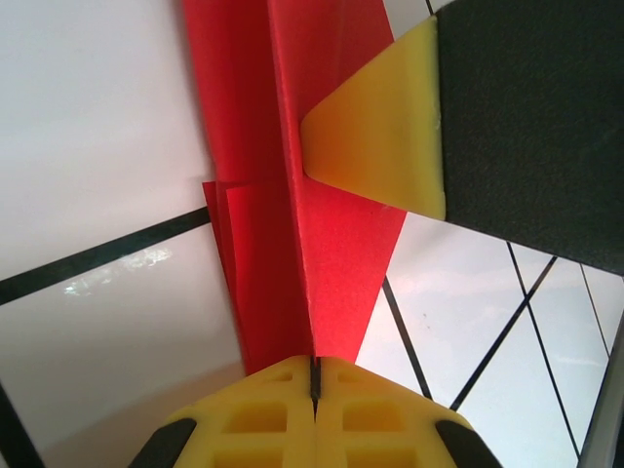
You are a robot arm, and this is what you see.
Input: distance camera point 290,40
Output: ~10.4 cm
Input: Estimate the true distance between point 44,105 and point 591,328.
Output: ~32.5 cm
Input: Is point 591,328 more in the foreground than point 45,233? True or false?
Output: false
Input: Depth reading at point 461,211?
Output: ~6.8 cm
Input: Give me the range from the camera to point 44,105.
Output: ~7.4 cm
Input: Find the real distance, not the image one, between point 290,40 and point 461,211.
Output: ~6.9 cm
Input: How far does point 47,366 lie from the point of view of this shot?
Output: ~6.8 cm
